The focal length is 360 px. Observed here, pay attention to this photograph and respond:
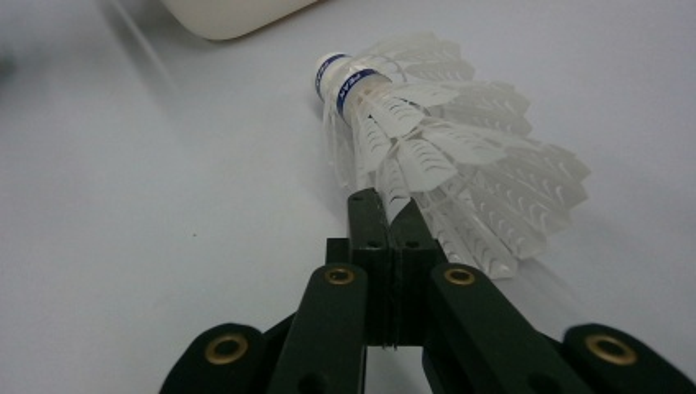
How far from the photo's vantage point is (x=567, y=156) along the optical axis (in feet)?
0.461

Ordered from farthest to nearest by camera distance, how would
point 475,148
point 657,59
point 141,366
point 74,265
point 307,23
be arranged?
1. point 307,23
2. point 657,59
3. point 74,265
4. point 141,366
5. point 475,148

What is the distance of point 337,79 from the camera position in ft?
0.498

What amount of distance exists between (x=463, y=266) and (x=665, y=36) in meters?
0.200

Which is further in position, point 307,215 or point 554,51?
point 554,51

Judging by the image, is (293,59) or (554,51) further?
(293,59)

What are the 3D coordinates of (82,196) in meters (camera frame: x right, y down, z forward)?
(-0.128, -0.001, 0.171)

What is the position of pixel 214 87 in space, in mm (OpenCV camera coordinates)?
(-78, -65, 209)

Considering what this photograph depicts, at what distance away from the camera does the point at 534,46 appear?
7.51 inches

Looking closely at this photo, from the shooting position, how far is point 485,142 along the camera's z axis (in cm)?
9.8

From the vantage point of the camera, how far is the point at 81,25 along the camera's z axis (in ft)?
0.926

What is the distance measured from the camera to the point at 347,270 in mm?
74

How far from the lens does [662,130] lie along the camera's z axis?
147mm

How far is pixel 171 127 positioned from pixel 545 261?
0.612 feet

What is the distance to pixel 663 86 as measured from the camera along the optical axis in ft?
0.529

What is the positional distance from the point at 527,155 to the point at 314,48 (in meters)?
0.161

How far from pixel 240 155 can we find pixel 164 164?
0.128ft

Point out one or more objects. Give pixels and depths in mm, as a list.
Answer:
- shuttlecock (435, 138): 101 mm
